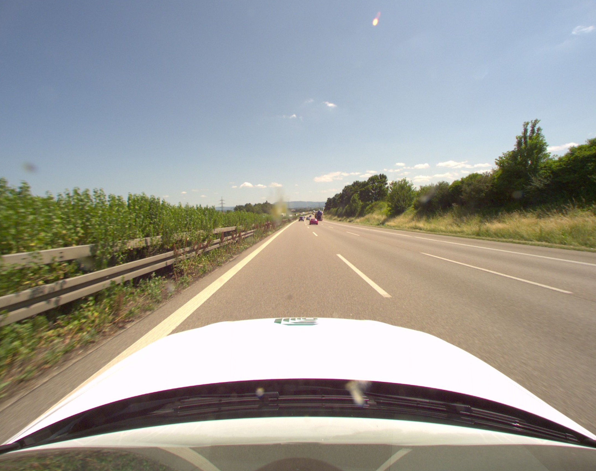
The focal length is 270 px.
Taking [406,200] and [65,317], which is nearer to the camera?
[65,317]

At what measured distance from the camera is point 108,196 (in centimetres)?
474

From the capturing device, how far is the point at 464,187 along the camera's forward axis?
2855 centimetres

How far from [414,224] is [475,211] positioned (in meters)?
7.97

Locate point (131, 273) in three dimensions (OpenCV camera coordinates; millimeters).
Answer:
(-3077, 687, 4907)

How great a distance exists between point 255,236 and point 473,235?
1774 cm

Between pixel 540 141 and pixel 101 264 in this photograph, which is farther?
pixel 540 141

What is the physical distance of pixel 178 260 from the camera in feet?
22.3

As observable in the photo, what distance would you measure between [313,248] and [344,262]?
4324mm

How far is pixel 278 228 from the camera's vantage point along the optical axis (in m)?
37.1

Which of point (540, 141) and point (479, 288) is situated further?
point (540, 141)

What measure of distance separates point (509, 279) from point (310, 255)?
6.31 metres

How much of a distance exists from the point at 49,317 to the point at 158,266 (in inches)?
110

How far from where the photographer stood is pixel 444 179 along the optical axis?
3664 centimetres

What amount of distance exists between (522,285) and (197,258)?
766 cm

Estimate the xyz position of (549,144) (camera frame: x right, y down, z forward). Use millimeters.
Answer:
(20970, -7546, 22219)

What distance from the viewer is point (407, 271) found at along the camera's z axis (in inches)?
301

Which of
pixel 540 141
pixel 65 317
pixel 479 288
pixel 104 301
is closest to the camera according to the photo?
pixel 65 317

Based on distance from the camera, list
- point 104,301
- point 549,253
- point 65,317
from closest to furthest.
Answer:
point 65,317, point 104,301, point 549,253

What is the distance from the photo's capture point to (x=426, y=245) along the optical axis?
14731 millimetres

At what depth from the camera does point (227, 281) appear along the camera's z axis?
6.55 m

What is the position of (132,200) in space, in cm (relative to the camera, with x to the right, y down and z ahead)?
(-343, -72, 538)

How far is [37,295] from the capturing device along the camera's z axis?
125 inches
